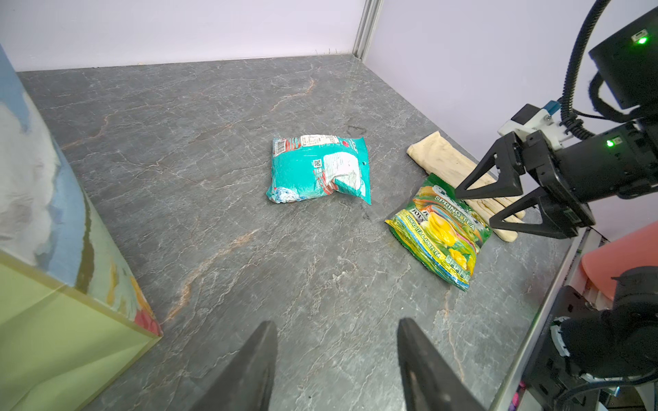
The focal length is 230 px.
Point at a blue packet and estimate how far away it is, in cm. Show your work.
Location: (320, 164)
Opposite edges: (271, 168), (369, 169)
Apparent size = sqrt((369 - 271)**2 + (169 - 168)**2) = 98 px
True size ~ 14.9 cm
Depth = focal length * true size / apparent size = 230 * 14.9 / 98 = 35.0 cm
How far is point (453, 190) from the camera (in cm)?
40.0
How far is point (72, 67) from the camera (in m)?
0.388
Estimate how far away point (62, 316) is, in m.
0.125
